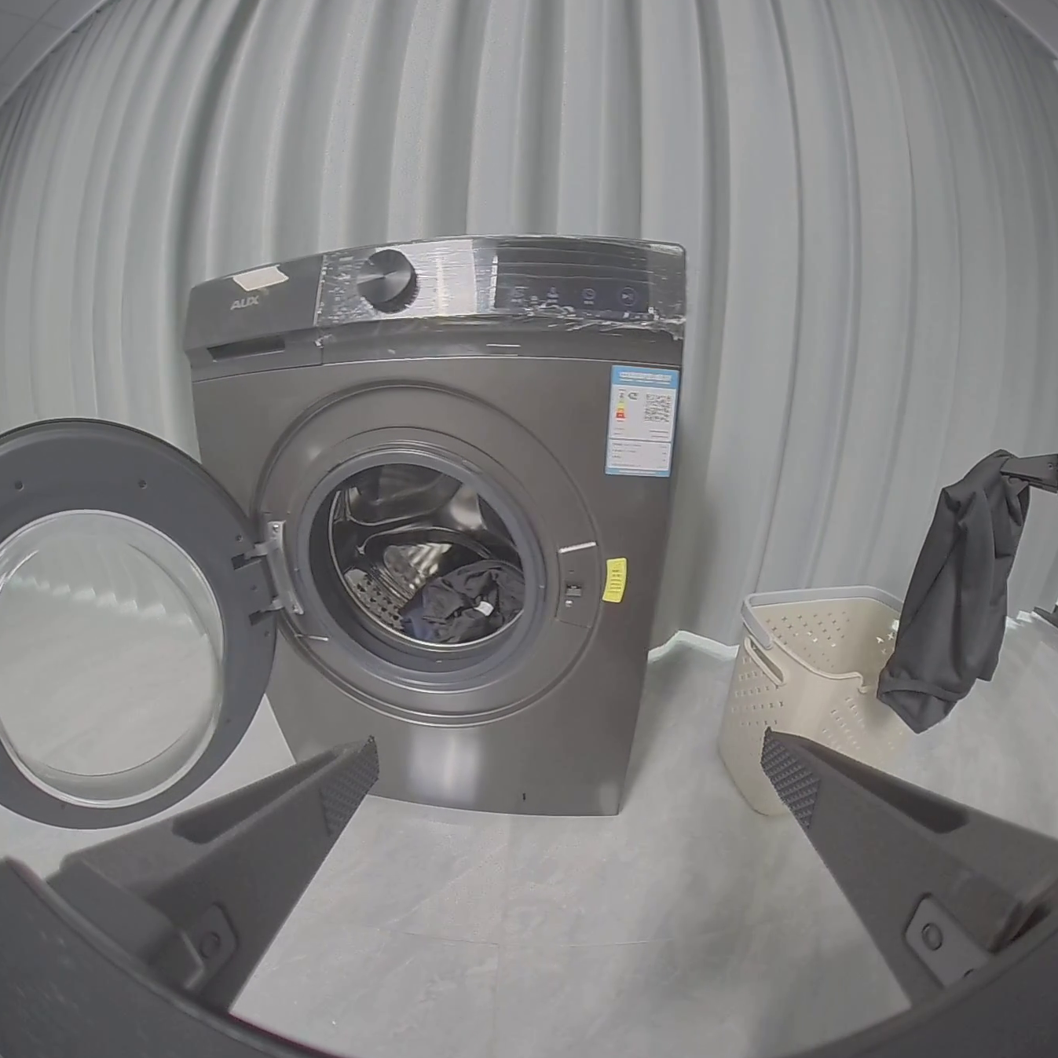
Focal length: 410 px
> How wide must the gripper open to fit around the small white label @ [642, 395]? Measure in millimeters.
~67 millimeters
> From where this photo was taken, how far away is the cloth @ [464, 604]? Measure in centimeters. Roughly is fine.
~64 centimeters
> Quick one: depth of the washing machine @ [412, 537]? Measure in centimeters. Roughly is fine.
~78 centimeters
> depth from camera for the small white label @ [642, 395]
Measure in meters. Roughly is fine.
~0.39 meters
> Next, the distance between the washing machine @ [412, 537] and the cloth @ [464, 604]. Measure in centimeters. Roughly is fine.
~23 centimeters
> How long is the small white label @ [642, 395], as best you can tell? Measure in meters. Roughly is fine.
~0.11 meters
